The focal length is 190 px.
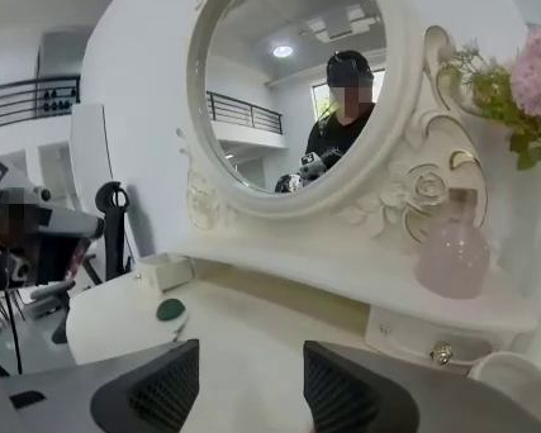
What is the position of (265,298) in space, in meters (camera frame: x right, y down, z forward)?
(-0.008, 0.156, 0.342)

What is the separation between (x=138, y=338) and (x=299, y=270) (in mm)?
287

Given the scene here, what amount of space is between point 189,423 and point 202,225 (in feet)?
1.595

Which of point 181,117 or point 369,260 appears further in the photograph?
point 181,117

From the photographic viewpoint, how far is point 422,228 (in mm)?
228

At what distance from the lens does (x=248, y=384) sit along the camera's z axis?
0.528 feet

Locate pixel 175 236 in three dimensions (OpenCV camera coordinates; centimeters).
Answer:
(-40.3, 7.5, 74.9)

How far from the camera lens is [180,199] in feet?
2.194

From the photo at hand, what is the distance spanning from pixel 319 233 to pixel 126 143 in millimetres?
1218

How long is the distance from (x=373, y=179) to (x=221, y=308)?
13.14 inches

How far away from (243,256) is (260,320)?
0.114 meters

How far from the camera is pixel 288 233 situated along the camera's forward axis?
0.373m

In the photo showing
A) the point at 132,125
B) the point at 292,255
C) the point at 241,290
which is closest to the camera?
the point at 292,255

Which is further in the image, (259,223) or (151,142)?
(151,142)

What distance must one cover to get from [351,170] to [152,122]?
0.830 meters

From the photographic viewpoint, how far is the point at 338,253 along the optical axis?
31.2cm

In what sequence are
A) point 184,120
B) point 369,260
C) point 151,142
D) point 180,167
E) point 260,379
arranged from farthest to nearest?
point 151,142 > point 180,167 > point 184,120 > point 369,260 > point 260,379

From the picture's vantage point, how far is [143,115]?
759 millimetres

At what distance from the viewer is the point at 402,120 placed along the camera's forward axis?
0.747 ft

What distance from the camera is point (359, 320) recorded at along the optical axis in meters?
0.253

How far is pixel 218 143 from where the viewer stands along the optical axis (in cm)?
51.8

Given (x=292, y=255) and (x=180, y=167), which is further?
(x=180, y=167)

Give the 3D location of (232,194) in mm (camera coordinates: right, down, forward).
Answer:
(-85, -52, 431)
